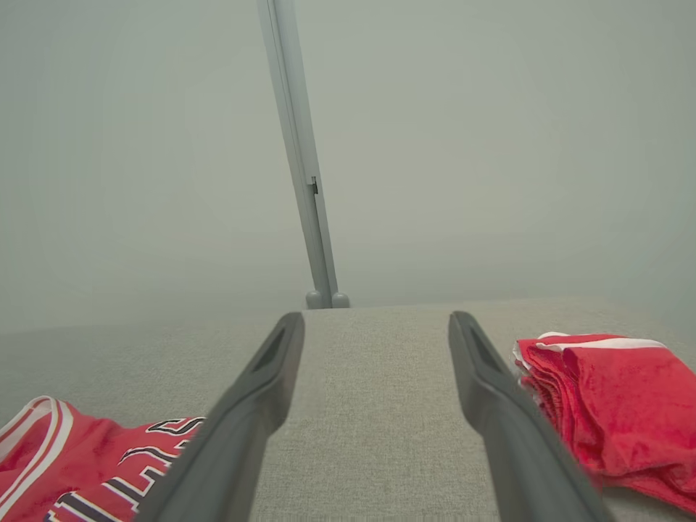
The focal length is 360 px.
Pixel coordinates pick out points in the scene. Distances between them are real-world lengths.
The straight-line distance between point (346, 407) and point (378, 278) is 0.500 metres.
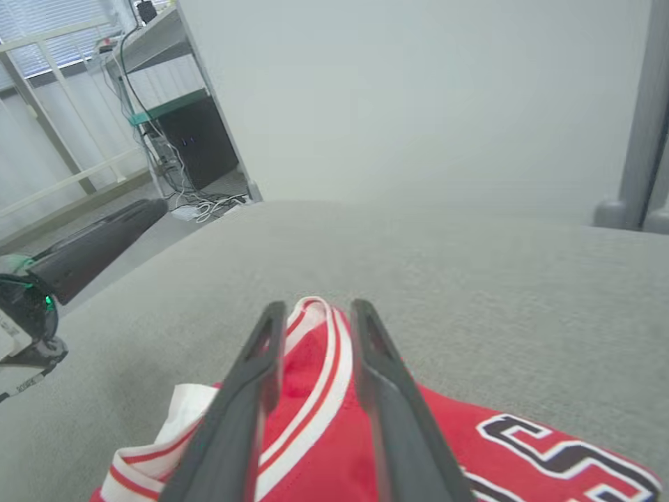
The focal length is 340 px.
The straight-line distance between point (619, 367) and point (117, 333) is 0.426 metres.
